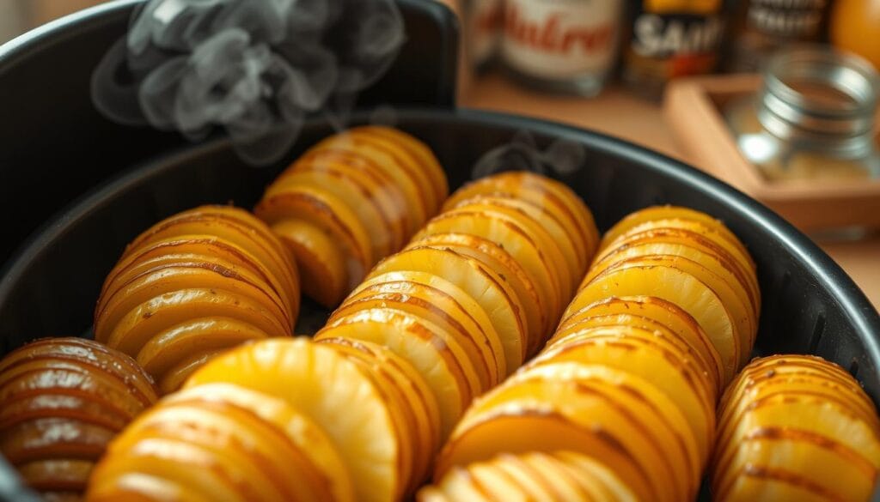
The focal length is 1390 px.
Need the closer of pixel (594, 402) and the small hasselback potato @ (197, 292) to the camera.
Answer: pixel (594, 402)
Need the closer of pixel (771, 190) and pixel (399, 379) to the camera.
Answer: pixel (399, 379)
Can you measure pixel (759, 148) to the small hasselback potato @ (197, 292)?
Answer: 0.261 metres
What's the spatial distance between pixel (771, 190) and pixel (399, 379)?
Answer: 0.220 metres
